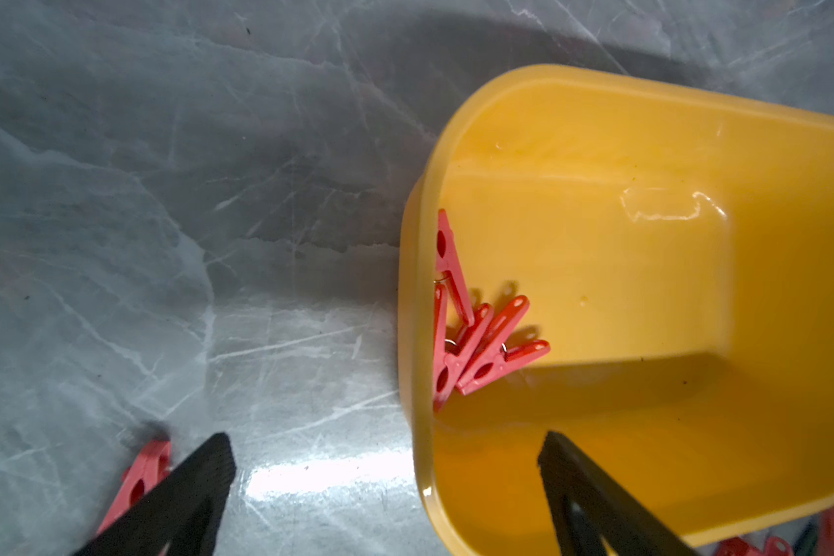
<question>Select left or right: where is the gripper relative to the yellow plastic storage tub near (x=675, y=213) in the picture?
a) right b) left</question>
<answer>b</answer>
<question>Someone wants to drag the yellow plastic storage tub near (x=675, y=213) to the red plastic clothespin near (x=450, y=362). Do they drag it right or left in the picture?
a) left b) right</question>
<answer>a</answer>
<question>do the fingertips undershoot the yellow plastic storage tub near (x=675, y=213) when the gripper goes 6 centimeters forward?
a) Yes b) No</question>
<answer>a</answer>
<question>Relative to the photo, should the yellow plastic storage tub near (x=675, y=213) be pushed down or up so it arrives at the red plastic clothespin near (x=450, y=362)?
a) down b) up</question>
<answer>a</answer>
